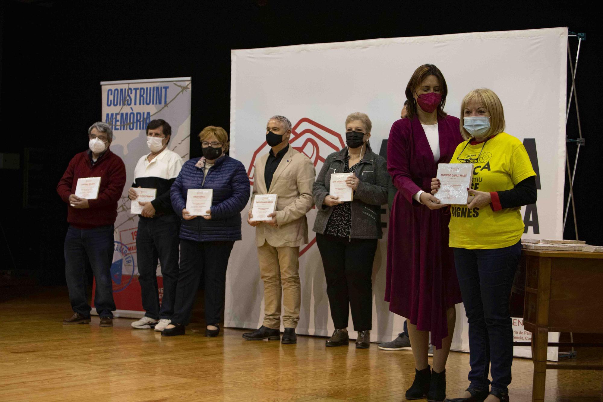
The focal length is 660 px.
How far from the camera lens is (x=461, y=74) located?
14.8 feet

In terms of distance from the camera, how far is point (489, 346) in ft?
9.74

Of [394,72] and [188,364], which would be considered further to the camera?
[394,72]

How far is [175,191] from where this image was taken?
4961mm

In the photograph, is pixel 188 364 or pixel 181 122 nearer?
pixel 188 364

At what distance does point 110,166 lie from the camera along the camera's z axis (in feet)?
17.6

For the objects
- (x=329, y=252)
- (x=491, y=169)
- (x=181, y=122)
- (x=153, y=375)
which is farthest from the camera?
(x=181, y=122)

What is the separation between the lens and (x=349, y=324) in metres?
4.88

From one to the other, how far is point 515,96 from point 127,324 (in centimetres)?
344

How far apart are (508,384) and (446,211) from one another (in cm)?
79

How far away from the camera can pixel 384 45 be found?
15.7ft

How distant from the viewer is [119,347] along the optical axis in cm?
430

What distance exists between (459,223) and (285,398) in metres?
1.11

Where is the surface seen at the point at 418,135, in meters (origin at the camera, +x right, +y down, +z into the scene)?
(0.54, -0.30, 3.06)

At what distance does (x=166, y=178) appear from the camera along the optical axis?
17.1 feet

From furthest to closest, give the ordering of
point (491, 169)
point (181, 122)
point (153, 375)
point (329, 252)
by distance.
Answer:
point (181, 122), point (329, 252), point (153, 375), point (491, 169)

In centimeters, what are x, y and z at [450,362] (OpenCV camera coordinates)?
(92, 99, 409)

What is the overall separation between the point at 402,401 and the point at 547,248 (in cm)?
94

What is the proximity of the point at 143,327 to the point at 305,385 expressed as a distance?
2.27 metres

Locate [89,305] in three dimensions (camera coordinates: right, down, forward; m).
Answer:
(-1.88, 0.92, 5.89)

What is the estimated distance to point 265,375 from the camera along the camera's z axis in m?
3.51

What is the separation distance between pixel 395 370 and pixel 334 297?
0.95m

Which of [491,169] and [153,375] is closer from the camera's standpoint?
[491,169]
